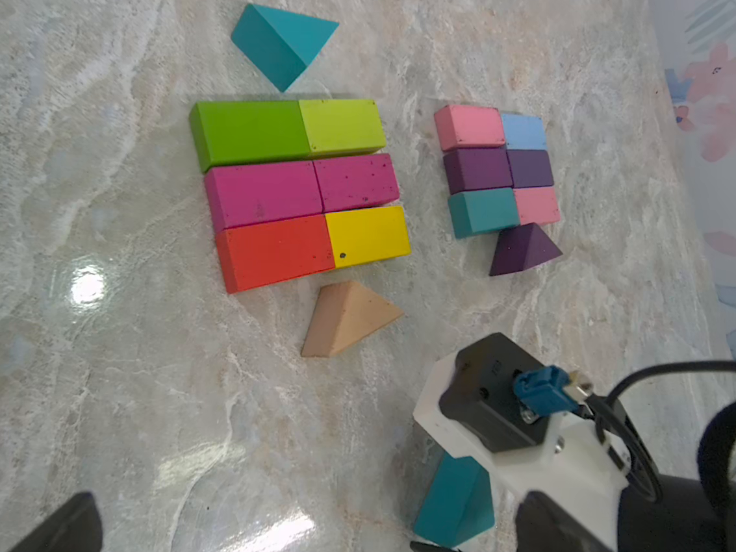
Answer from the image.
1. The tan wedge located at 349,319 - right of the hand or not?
yes
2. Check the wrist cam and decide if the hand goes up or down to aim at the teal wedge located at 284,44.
up
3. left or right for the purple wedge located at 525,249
right
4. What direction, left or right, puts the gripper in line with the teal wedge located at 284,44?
left
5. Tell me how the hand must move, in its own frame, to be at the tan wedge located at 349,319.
right 1.9 centimeters, down 3.9 centimeters, forward 12.6 centimeters
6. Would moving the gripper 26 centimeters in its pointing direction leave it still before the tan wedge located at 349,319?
no
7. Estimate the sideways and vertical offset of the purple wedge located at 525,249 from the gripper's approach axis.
right 15.8 centimeters, down 5.0 centimeters
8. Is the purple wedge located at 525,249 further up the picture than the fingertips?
yes
